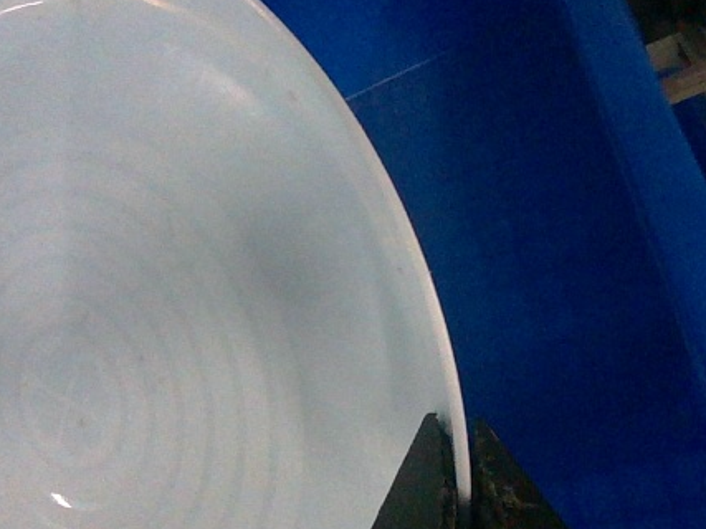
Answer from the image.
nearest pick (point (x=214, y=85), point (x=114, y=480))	point (x=214, y=85)
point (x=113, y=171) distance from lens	133 millimetres
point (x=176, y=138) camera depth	124 millimetres
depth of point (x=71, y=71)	132 millimetres
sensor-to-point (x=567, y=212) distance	376 millimetres
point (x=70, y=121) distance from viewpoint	135 millimetres
